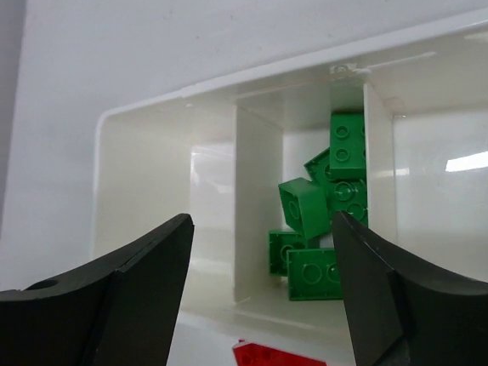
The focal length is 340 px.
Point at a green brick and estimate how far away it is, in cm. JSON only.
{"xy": [312, 269], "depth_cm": 21.7}
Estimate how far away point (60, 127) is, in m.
0.473
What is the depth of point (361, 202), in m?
0.221
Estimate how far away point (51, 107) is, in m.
0.493
